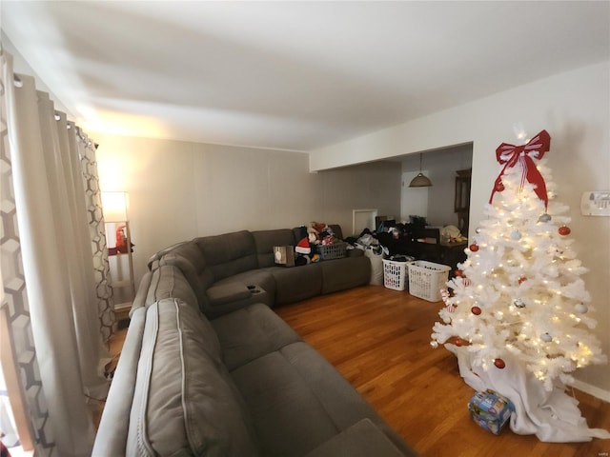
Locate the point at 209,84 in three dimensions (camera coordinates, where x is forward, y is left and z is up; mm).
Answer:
(1753, 681, 1027)

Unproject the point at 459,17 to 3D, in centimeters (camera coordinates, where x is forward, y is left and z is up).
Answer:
(115, -72, 98)

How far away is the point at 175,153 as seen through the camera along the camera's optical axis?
10.7 feet

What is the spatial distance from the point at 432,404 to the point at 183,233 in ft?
10.7

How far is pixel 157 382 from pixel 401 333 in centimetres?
229

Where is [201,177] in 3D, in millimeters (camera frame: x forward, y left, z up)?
(3457, 1451, 715)

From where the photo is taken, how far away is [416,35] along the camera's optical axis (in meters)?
1.26

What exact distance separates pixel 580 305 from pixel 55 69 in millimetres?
3435

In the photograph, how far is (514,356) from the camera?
5.04 feet

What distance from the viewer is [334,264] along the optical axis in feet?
11.5

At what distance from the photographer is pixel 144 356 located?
0.87m

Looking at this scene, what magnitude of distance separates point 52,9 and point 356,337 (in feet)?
9.45

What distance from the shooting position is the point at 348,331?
8.20 feet

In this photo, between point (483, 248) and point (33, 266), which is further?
point (483, 248)

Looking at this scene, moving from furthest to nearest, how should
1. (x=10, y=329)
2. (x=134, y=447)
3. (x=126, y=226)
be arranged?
(x=126, y=226) > (x=10, y=329) > (x=134, y=447)

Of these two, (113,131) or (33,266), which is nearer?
(33,266)

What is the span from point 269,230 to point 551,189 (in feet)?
10.1

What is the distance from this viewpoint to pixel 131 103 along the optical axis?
2.07 metres

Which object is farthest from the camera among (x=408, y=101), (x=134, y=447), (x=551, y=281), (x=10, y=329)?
(x=408, y=101)

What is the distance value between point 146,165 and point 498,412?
3992mm

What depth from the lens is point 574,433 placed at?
136 centimetres

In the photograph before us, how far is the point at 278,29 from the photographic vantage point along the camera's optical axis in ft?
3.95

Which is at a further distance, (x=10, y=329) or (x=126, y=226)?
(x=126, y=226)
